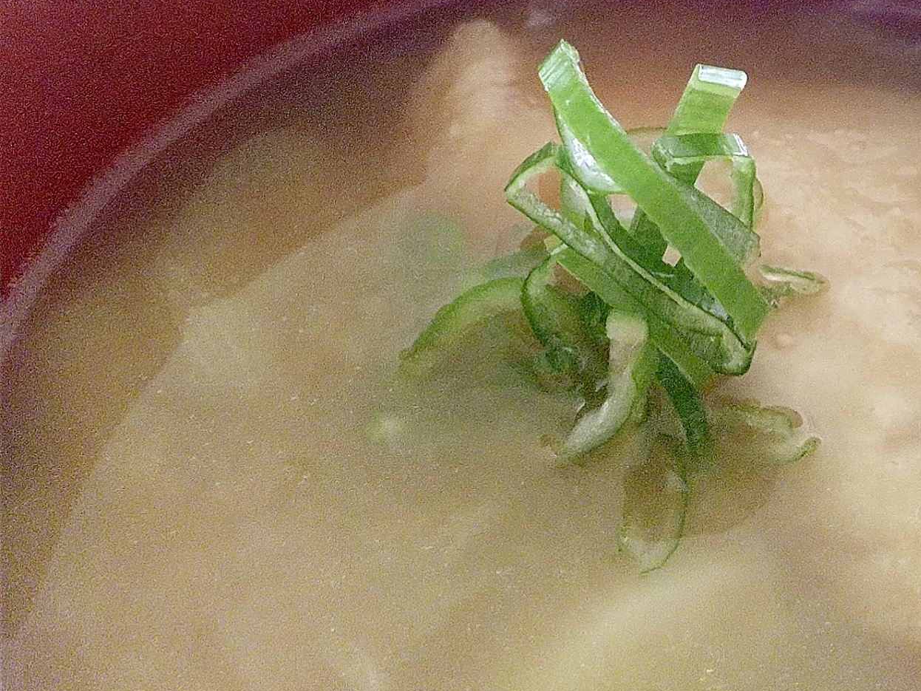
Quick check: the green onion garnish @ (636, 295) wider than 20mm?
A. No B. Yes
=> B.
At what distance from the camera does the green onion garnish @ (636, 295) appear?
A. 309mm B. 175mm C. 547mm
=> B.
